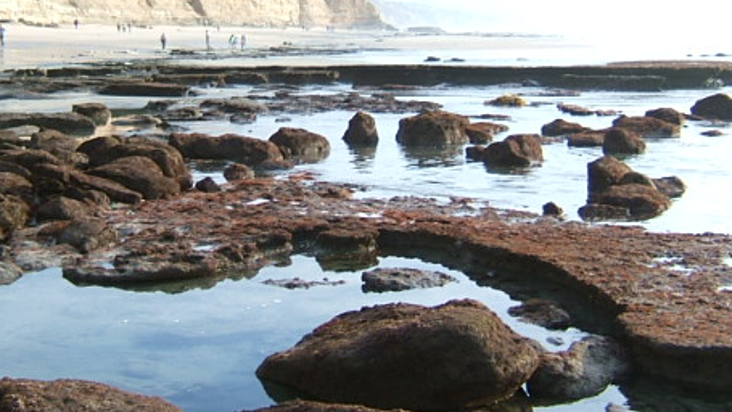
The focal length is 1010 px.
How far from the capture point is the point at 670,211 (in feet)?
41.6

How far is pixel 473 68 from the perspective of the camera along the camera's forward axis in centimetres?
4378

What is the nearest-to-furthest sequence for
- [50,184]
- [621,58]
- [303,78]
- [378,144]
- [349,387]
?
[349,387] → [50,184] → [378,144] → [303,78] → [621,58]

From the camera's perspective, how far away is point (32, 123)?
20.7 metres

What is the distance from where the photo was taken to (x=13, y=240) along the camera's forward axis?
9.96 m

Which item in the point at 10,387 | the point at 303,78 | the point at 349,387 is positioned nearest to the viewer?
the point at 10,387

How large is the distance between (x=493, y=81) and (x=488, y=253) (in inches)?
1342

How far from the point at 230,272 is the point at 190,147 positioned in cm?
853

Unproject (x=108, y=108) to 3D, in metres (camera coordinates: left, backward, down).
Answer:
(6.50, -25.12, -2.47)

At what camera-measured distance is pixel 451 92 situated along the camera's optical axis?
37735 mm

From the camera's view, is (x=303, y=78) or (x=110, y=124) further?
(x=303, y=78)

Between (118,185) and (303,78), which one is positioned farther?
(303,78)

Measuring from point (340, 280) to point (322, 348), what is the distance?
8.99ft

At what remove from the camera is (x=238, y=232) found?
10151 millimetres

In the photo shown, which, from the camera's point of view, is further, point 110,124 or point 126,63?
point 126,63

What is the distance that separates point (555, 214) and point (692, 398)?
571 centimetres

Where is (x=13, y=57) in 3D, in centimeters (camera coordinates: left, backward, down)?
(1689, -4738, -716)

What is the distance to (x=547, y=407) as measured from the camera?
6.08 meters

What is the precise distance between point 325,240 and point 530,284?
2.22m

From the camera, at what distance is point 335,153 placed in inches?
720

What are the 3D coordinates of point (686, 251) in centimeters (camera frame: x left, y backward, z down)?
(-293, -954, 43)

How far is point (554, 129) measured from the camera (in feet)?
73.8

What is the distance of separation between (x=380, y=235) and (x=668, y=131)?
14.5 m
